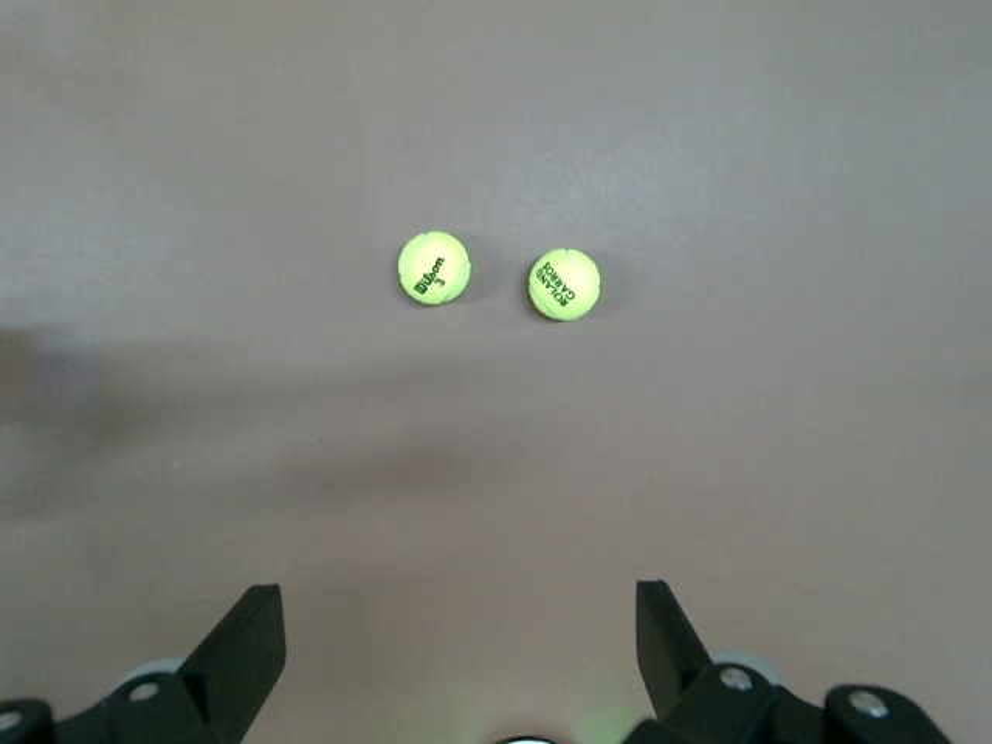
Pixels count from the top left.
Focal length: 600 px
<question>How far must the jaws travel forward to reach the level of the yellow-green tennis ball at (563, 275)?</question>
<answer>40.1 centimetres.</answer>
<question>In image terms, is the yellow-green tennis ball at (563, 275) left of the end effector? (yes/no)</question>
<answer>No.</answer>
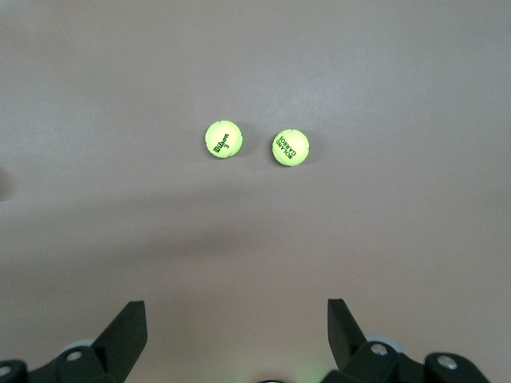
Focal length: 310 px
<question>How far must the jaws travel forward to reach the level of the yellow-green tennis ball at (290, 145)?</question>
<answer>40.2 centimetres.</answer>
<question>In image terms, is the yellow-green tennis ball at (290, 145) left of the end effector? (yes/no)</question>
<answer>No.</answer>
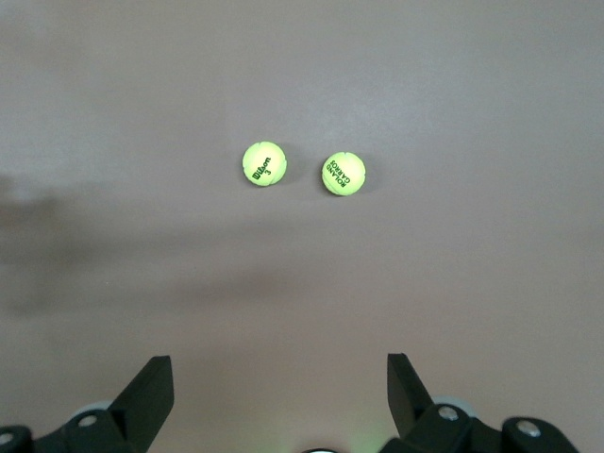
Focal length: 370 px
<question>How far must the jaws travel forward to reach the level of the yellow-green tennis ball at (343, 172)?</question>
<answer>40.2 centimetres.</answer>
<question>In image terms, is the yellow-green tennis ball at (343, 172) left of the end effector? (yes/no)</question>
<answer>No.</answer>
